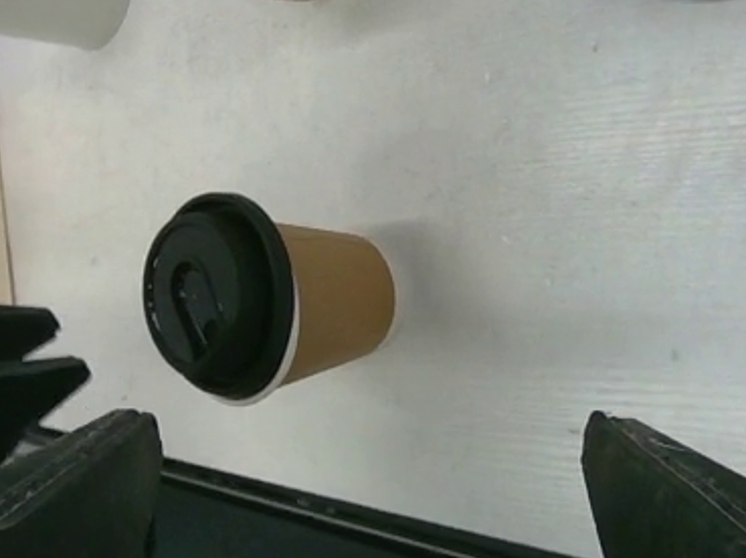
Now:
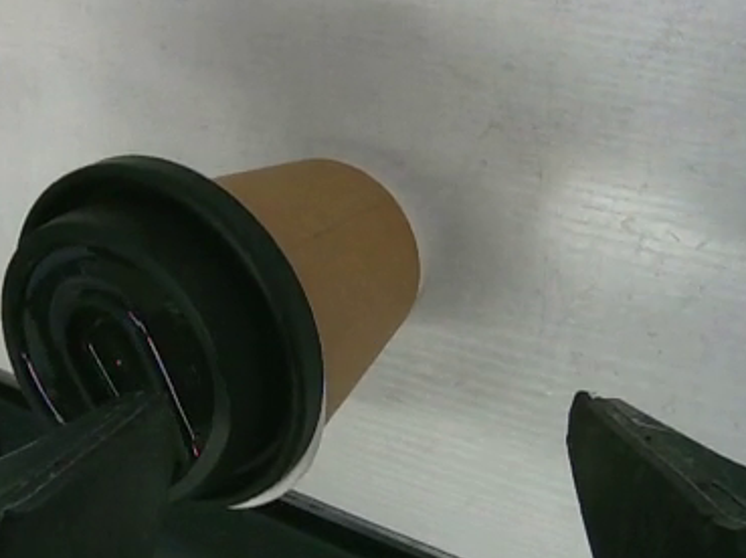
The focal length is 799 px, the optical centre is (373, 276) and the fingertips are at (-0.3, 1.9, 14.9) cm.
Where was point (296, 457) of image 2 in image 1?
[276, 361]
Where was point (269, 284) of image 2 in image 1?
[272, 253]
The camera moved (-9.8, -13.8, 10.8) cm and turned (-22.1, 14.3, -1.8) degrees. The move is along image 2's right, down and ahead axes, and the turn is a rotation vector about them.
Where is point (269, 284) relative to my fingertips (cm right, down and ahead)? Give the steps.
Match in image 1: (272, 253)
Lens distortion: small
Without the rotation = (272, 253) rotated by (22.1, -14.3, 1.8) degrees = (41, -99)
Parallax in y = -99 - 284 = -383 px
Pixels from centre = -99 - 276 = -375 px
Depth = (focal length * move down - pixels from centre * move ahead) / parallax = (799 * (-13.8) - (-375) * 10.8) / (-383) = (-11026.2 - (-4050)) / (-383) = -6976.2 / (-383) = 18.2 cm
Right of the camera = (x - centre x) * depth / focal length = (269 - 373) * 18.2 / 799 = -2.4 cm
Down from the camera = (y - centre y) * depth / focal length = (284 - 276) * 18.2 / 799 = 0.2 cm
Offset = (right, down, depth) - fingertips = (-2.4, 0.2, 18.2) - (-0.3, 1.9, 14.9) = (-2.1, -1.7, 3.3) cm
Between the fingers? no
